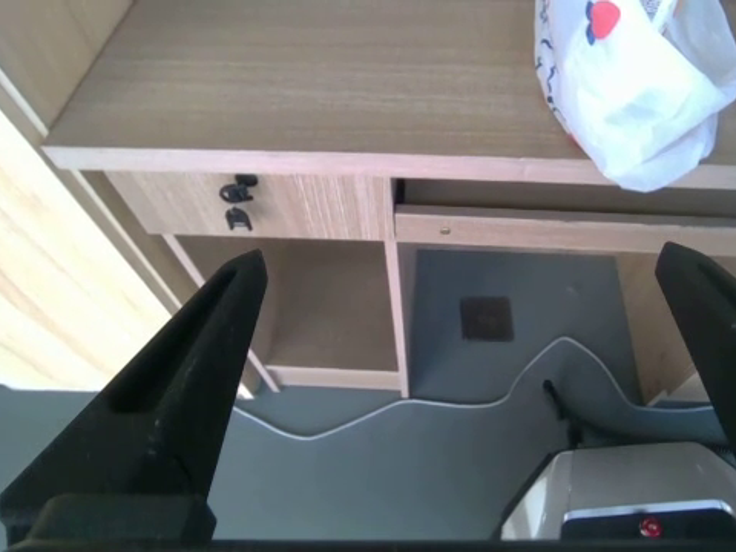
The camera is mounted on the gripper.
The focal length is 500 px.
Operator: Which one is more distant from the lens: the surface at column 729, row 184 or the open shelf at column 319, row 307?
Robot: The open shelf at column 319, row 307.
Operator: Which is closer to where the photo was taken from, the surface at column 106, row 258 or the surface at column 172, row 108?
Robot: The surface at column 172, row 108.
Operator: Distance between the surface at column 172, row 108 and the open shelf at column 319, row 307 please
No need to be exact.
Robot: 57 cm.
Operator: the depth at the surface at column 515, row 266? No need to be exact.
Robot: 115 cm.
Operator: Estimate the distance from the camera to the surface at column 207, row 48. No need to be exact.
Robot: 53 cm.
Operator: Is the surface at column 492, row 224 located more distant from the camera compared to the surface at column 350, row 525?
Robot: No.
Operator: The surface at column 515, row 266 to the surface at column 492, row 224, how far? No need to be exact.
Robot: 67 cm.
